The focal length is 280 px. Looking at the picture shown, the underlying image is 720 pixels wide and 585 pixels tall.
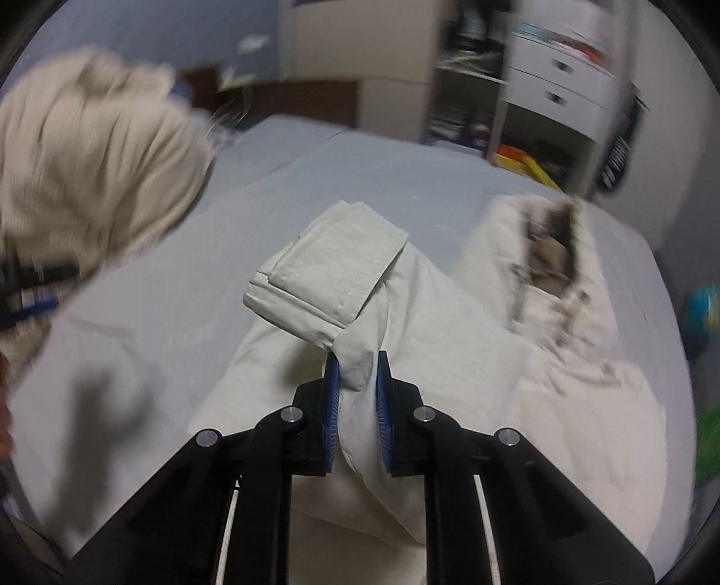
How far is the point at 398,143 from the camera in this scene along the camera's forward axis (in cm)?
81.8

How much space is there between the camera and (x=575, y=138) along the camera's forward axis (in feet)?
3.74

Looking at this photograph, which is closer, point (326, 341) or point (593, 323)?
point (326, 341)

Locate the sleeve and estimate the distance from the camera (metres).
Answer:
(333, 275), 0.123 metres

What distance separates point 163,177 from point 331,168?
411 millimetres

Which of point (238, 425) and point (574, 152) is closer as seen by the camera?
point (238, 425)

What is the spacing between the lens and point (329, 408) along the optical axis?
3.19 inches

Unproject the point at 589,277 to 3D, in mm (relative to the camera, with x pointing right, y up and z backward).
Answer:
(294, 23, -268)

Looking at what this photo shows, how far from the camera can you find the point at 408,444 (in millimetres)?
67

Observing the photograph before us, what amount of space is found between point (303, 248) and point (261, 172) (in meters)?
0.67

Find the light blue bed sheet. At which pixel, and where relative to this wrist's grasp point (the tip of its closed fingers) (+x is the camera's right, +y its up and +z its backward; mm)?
(383,180), offset (52, 307, -485)

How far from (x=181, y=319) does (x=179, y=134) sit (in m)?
0.40

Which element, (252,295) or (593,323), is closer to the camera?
(252,295)

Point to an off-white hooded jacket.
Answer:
[473,360]

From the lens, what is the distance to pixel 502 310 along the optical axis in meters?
0.29

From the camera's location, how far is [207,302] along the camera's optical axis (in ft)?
1.17

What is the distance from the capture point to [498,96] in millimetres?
1016

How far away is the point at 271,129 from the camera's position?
93.8 cm

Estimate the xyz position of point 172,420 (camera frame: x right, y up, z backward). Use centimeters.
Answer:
(-20.7, -13.7, -23.0)

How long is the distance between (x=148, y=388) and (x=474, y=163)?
3.120 feet
